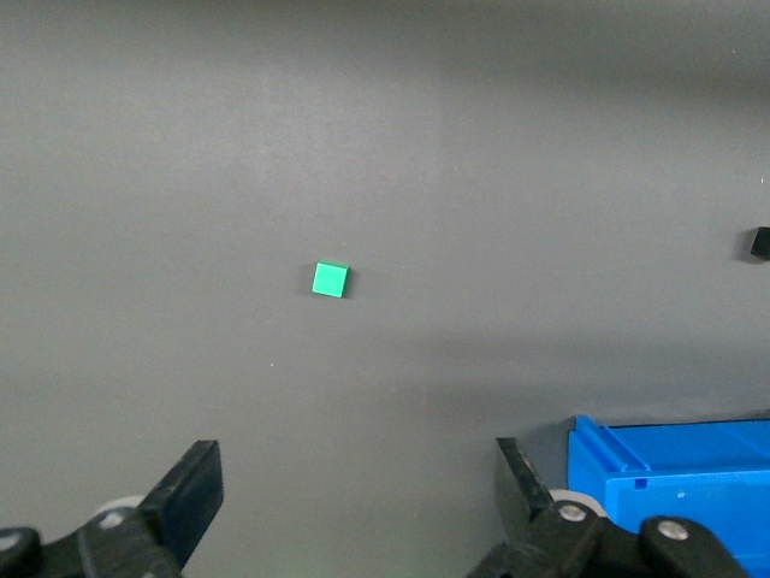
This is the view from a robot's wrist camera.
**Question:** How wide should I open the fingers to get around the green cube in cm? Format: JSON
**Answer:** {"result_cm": 3.9}

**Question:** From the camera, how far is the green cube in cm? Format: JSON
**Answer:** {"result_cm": 56.2}

